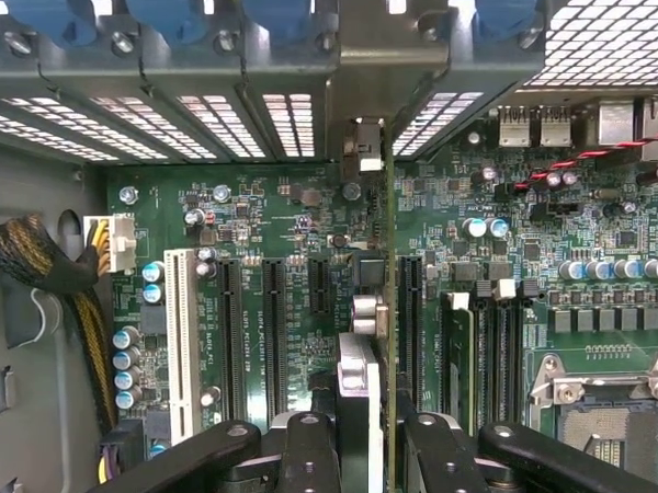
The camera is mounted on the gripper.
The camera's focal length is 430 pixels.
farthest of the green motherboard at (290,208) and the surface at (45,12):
green motherboard at (290,208)
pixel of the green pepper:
not in view
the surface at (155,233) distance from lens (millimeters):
195
